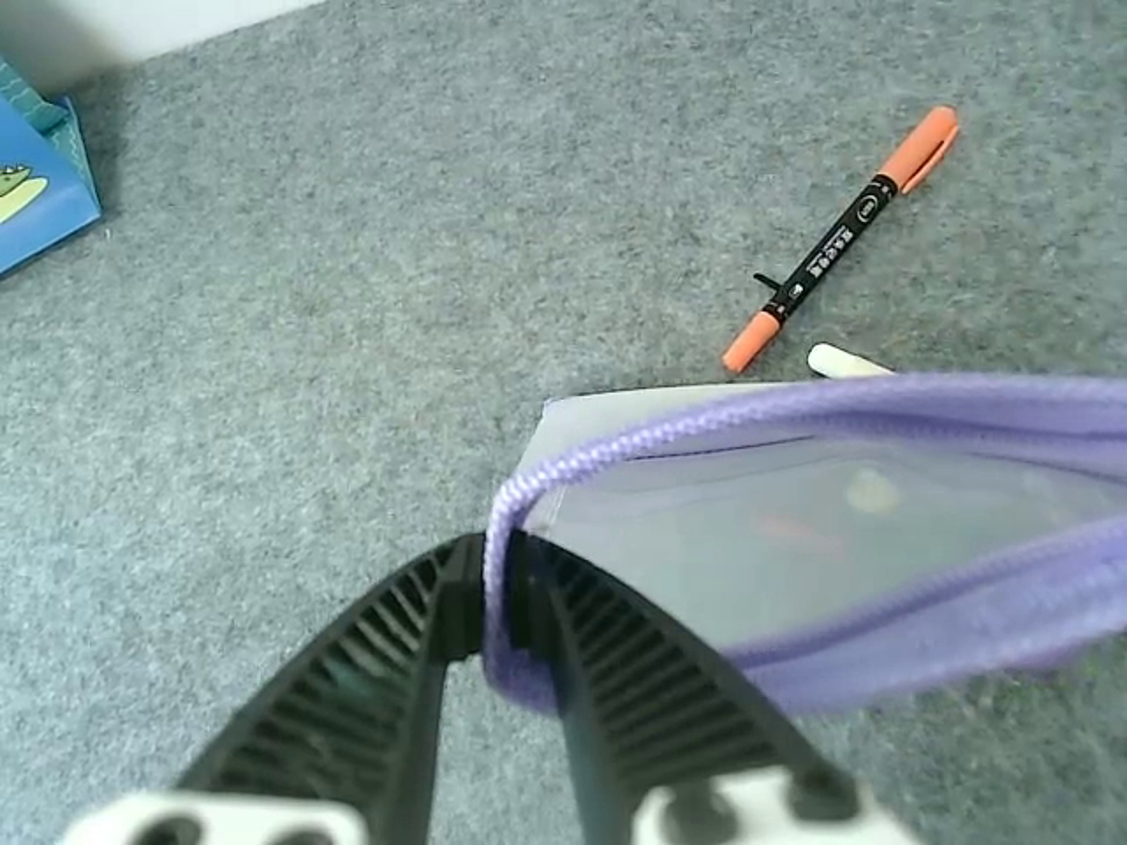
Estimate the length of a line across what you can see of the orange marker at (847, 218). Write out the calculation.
Actual span ≈ 10.4 cm
Edges: (743, 329), (950, 109)
Span in the image = √((950 − 743)² + (329 − 109)²) = 302 px
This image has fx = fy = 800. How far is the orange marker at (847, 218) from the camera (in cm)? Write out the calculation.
Distance from the camera = focal length × actual span ÷ span in the image = 800 × 10.4 ÷ 302 = 27.5 cm
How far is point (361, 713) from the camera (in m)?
0.091
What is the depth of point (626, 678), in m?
0.097
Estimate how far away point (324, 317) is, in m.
0.294
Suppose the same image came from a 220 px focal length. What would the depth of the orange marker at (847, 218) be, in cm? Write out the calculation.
Distance from the camera = focal length × actual span ÷ span in the image = 220 × 10.4 ÷ 302 = 7.6 cm
